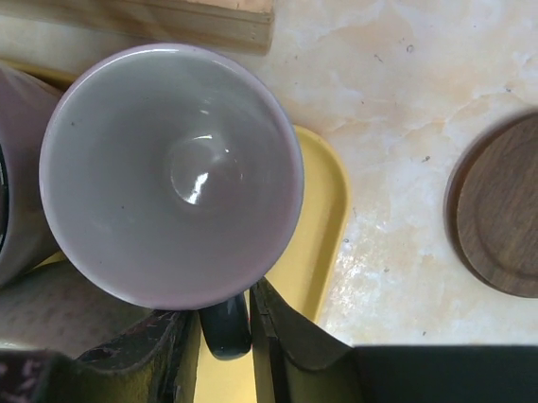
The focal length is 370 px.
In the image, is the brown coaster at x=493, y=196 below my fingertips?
no
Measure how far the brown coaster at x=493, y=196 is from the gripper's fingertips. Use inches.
5.2 inches
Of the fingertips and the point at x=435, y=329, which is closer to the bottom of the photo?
the point at x=435, y=329
